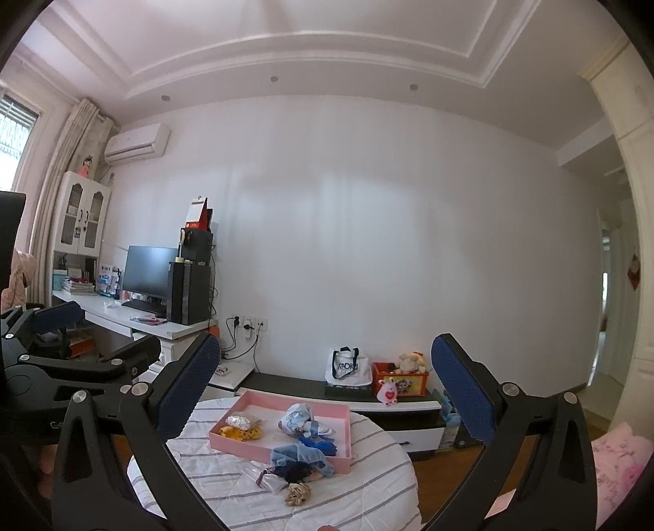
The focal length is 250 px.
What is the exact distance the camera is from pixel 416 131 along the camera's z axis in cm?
183.6

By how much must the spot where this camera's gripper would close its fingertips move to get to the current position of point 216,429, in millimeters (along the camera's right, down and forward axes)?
(-223, 307, 270)

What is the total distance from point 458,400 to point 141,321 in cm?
161.5

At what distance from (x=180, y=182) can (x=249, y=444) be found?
2.194 metres

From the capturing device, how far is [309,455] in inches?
13.25

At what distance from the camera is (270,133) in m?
1.897

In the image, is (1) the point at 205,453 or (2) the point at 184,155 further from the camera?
(2) the point at 184,155

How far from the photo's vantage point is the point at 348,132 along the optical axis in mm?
1863

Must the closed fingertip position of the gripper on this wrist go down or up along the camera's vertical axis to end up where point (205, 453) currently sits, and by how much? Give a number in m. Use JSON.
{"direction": "down", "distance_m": 0.336}

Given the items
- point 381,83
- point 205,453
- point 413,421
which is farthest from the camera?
point 381,83

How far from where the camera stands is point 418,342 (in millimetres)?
1727

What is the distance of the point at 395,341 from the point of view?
5.698 ft

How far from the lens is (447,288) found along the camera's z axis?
68.72 inches

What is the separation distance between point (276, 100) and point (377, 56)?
0.987 m

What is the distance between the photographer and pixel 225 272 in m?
1.822

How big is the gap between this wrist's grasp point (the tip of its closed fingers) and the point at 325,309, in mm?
1672

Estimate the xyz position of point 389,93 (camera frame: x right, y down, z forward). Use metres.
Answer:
(0.561, -1.463, 1.774)

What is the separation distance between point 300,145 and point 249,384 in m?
1.789

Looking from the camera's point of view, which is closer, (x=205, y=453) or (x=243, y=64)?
(x=205, y=453)

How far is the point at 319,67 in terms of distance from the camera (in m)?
1.541

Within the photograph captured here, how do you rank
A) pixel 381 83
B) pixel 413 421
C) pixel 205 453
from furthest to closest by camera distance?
pixel 381 83, pixel 413 421, pixel 205 453

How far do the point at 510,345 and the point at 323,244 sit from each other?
1.852 m

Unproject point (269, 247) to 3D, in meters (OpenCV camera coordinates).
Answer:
(-0.400, -0.107, 1.824)

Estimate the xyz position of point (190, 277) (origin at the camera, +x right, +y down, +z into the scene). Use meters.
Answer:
(-0.836, 0.097, 1.412)

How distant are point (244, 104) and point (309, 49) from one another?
0.844 metres

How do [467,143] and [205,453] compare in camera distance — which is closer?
[205,453]

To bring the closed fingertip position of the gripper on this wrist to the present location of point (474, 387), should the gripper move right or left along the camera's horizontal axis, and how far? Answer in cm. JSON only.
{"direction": "right", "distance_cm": 5.1}
